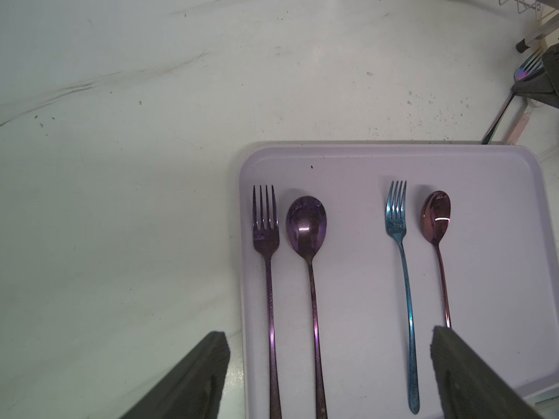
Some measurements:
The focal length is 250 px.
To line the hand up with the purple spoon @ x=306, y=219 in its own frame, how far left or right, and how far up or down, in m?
Shift 0.01 metres to the left and 0.03 metres down.
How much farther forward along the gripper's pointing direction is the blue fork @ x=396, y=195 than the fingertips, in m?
Looks like 0.19 metres.
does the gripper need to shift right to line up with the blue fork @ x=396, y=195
yes
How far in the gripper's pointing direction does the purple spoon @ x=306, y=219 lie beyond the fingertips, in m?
That'd be 0.13 metres.
